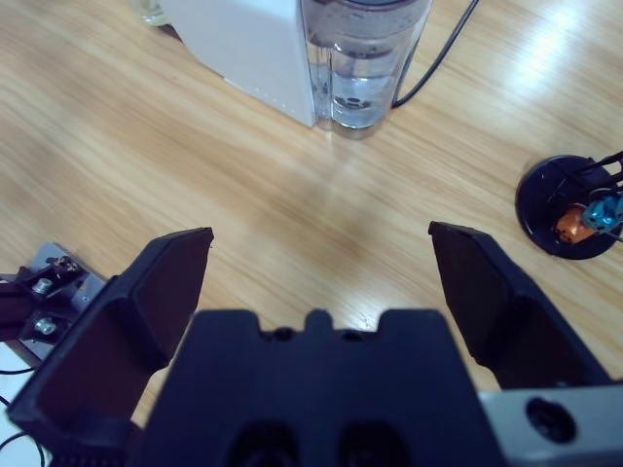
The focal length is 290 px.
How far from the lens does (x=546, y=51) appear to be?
0.323 m

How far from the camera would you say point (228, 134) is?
0.336m

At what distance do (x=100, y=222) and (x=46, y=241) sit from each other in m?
0.073

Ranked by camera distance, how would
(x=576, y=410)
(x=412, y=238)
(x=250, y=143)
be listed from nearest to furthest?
(x=576, y=410), (x=412, y=238), (x=250, y=143)

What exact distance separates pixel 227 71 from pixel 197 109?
0.189 feet

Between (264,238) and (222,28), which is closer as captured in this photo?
(222,28)

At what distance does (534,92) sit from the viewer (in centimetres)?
31.8

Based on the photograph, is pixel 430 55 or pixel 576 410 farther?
pixel 430 55

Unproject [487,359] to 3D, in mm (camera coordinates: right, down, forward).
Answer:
(52, 35, 89)

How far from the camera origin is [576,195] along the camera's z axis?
0.266 metres

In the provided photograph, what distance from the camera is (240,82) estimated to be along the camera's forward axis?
323 millimetres

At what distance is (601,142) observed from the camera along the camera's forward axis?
30.7cm

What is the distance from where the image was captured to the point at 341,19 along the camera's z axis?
17.4 cm

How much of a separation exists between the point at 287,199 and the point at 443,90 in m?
0.215

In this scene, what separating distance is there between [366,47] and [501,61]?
9.29 inches

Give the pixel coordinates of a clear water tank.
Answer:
(362, 60)

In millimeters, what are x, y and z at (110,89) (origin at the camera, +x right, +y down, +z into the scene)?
(-259, -195, 353)

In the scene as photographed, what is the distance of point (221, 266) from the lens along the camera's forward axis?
0.319m
